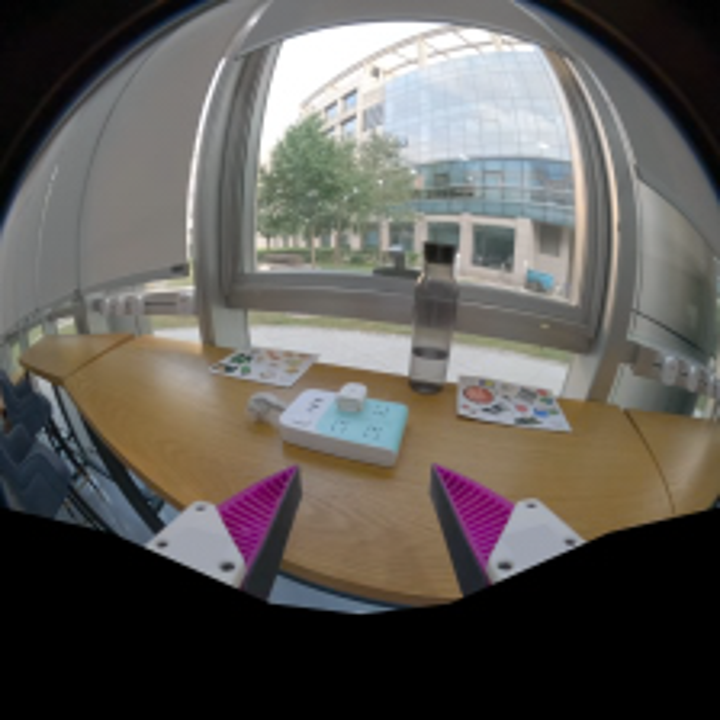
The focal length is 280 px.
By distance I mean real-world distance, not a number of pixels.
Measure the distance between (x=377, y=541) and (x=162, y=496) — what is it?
261 mm

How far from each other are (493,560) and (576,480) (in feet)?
1.07

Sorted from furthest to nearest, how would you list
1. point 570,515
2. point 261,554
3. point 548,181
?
point 548,181, point 570,515, point 261,554

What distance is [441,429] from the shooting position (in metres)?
0.39

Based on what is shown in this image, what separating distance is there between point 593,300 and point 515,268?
19.4 cm

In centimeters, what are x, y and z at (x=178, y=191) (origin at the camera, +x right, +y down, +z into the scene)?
(-49.1, -45.2, 52.7)

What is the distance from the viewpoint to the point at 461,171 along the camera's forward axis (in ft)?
1.58

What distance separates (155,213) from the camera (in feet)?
1.86

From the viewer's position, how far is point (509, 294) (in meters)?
0.50

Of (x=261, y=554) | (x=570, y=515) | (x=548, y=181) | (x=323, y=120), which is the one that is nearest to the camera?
(x=261, y=554)

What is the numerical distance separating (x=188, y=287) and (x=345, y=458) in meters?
0.66

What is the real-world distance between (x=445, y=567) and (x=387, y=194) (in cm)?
66.4

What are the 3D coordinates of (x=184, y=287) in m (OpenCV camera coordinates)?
(-0.505, -0.206, 0.674)

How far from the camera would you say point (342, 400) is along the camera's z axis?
370 millimetres

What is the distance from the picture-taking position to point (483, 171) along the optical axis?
18.34 inches

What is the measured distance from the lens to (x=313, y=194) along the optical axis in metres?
0.60

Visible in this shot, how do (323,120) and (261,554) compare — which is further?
(323,120)

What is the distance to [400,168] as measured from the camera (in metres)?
0.52

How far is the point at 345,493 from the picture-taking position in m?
0.28

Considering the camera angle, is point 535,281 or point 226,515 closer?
point 226,515

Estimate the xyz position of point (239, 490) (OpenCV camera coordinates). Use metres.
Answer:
(-0.135, 0.146, 0.269)

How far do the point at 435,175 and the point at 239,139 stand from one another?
513mm

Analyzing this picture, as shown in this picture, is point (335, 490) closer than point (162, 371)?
Yes
